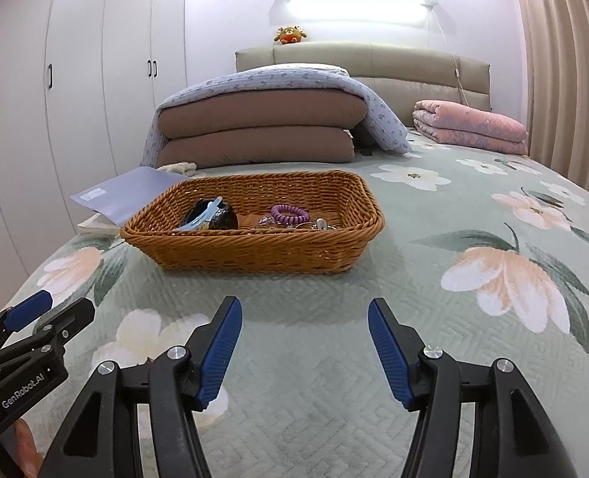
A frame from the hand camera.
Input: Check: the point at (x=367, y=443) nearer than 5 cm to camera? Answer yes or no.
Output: No
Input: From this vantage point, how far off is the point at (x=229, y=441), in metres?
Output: Somewhere near 0.124 m.
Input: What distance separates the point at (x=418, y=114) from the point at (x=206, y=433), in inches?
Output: It comes to 65.8 in.
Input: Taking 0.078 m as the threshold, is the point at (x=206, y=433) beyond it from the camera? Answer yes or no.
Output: Yes
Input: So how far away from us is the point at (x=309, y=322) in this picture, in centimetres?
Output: Looks like 21.4 cm.
